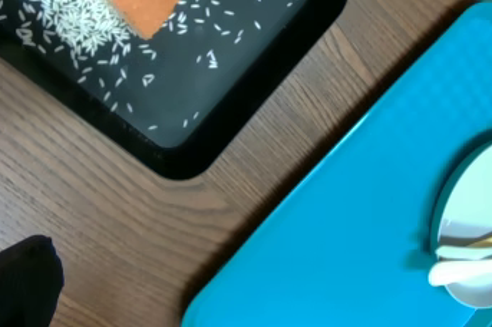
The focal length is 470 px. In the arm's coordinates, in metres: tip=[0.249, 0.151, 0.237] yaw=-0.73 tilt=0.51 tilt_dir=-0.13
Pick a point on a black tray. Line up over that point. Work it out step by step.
Black tray: at (180, 151)
Spot straight below the gripper: (129, 85)
Offset right in the picture ~ 0.033 m
Offset up in the picture ~ -0.050 m
Picture right, in the arm's axes = (cos(yaw), sin(yaw)) = (cos(-0.73), sin(-0.73)) = (0.745, -0.667)
Picture up, in the arm's axes = (-sin(yaw), cos(yaw)) = (0.667, 0.745)
Move = offset right * picture right + offset up * picture up = 0.033 * (0.745, -0.667) + (-0.050) * (0.667, 0.745) = (-0.009, -0.059) m
New position = tip + move = (0.249, 0.151) + (-0.009, -0.059) = (0.240, 0.092) m
Length of the move = sqrt((-0.009)**2 + (-0.059)**2) = 0.060 m
Lined up before the move (within 0.02 m)? 0.060 >= 0.02, so no
